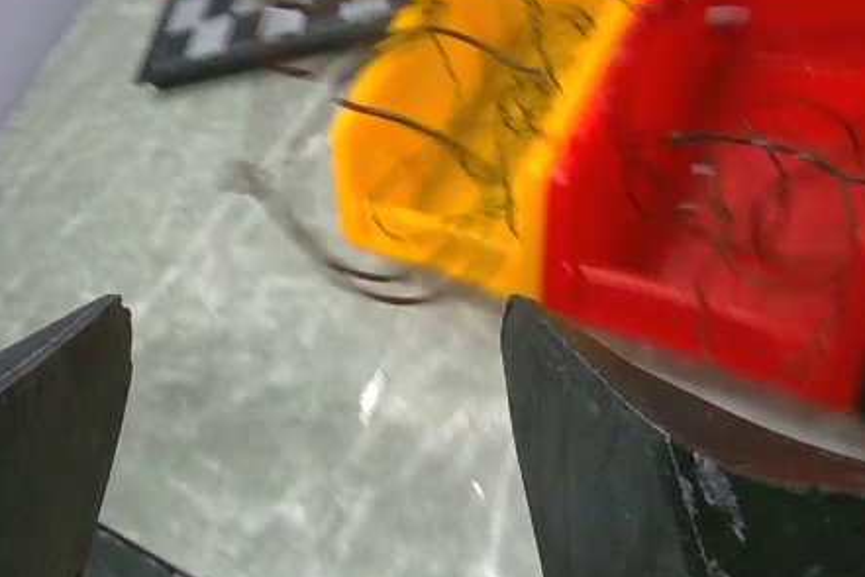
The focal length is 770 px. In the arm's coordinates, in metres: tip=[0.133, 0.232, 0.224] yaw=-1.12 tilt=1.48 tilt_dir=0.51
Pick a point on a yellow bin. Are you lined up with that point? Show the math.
Yellow bin: pixel (416, 185)
Where the gripper would land if lowered vertically: (602, 532)
Offset right in the picture ≈ -0.069 m
Offset up in the picture ≈ 0.191 m
Picture right, in the arm's axes = (cos(yaw), sin(yaw)) = (cos(-1.12), sin(-1.12)) = (0.436, -0.900)
Picture up, in the arm's axes = (-sin(yaw), cos(yaw)) = (0.900, 0.436)
Move = offset right · picture right + offset up · picture up = -0.069 · (0.436, -0.900) + 0.191 · (0.900, 0.436) = (0.142, 0.145) m
Target = tip + move = (0.133, 0.232) + (0.142, 0.145) = (0.275, 0.377) m
Distance to move = √(0.142² + 0.145²) = 0.203 m
Lined up (within 0.02 m)? 0.203 ≥ 0.02, so no
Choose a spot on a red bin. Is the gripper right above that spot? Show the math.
Red bin: pixel (683, 242)
Where the gripper would land if lowered vertically: (602, 532)
Offset right in the picture ≈ 0.058 m
Offset up in the picture ≈ 0.122 m
Picture right, in the arm's axes = (cos(yaw), sin(yaw)) = (cos(-1.12), sin(-1.12)) = (0.436, -0.900)
Picture up, in the arm's axes = (-sin(yaw), cos(yaw)) = (0.900, 0.436)
Move = offset right · picture right + offset up · picture up = 0.058 · (0.436, -0.900) + 0.122 · (0.900, 0.436) = (0.135, 0.001) m
Target = tip + move = (0.133, 0.232) + (0.135, 0.001) = (0.268, 0.233) m
Distance to move = √(0.135² + 0.001²) = 0.135 m
Lined up (within 0.02 m)? 0.135 ≥ 0.02, so no
